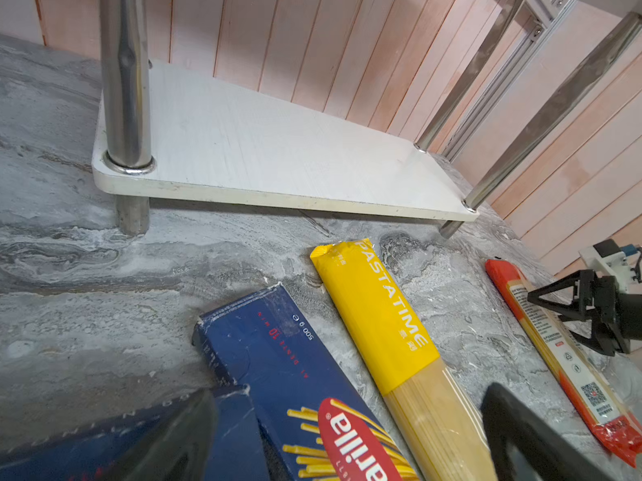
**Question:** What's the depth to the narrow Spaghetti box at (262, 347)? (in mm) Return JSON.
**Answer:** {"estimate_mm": 188}

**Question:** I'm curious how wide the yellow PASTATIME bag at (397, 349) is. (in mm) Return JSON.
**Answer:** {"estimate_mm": 71}

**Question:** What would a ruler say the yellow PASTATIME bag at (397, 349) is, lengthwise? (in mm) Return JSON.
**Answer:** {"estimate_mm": 146}

